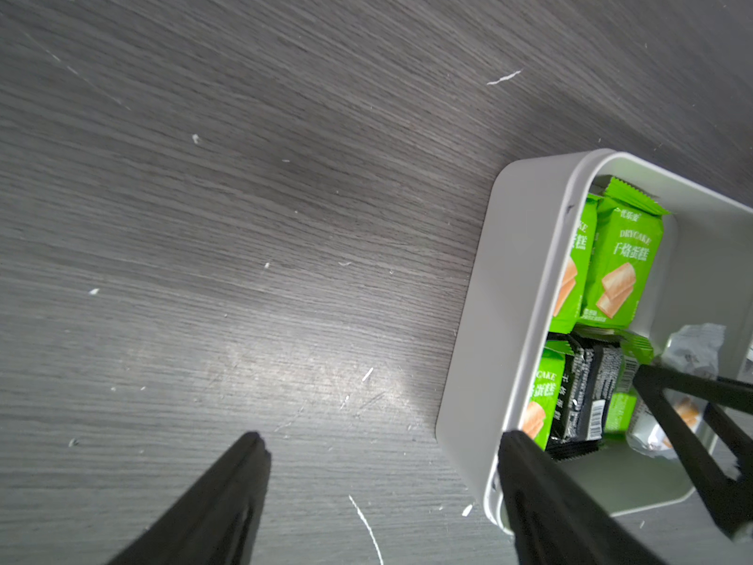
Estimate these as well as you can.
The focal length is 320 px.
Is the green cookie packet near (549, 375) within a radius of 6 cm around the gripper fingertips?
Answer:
No
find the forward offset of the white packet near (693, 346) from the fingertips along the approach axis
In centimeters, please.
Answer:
9.7
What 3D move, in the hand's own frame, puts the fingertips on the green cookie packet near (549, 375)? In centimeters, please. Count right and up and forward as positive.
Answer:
[10.0, -4.0, 7.3]
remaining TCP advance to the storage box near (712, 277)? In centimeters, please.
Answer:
13.6
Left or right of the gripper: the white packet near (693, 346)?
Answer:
right
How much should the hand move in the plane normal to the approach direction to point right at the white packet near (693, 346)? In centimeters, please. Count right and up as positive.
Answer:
[20.4, -4.0]
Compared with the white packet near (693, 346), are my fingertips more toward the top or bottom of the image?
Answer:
Bottom
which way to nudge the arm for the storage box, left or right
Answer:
right
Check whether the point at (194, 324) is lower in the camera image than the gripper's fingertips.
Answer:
No
